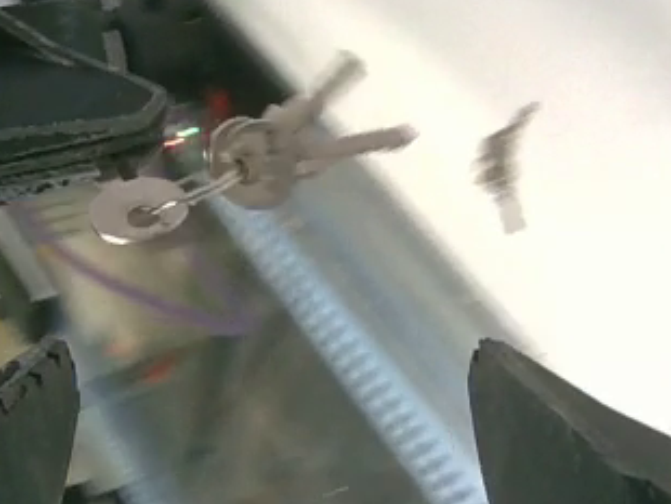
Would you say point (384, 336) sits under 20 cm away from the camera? Nope.
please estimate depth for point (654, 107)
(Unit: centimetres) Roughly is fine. 34 cm.
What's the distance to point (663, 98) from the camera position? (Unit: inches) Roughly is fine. 13 in.
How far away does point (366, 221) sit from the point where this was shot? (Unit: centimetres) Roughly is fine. 48 cm.
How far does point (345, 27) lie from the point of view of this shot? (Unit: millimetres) 455 mm.
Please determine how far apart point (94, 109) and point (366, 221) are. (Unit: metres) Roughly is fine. 0.31 m.
